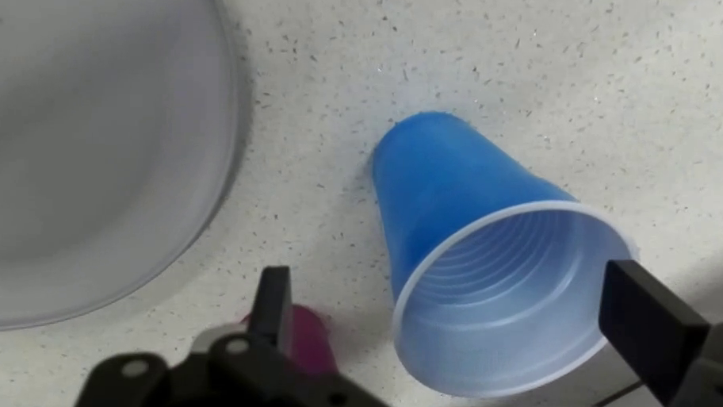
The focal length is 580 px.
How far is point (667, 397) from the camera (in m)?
0.132
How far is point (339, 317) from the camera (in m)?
0.352
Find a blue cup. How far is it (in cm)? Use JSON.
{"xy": [503, 248], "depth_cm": 25.7}
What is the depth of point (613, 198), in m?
0.328
